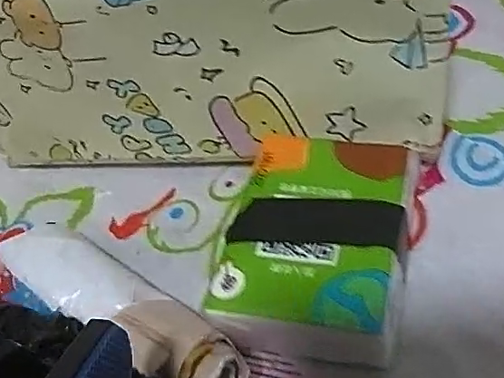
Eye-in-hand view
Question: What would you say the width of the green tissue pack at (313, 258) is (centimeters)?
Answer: 5.2 centimeters

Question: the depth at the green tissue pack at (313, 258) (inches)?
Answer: 6.1 inches

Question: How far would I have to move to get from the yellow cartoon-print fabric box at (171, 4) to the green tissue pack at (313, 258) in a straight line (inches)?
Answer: 3.4 inches

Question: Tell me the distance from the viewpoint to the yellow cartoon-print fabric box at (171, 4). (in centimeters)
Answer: 15.9 centimeters

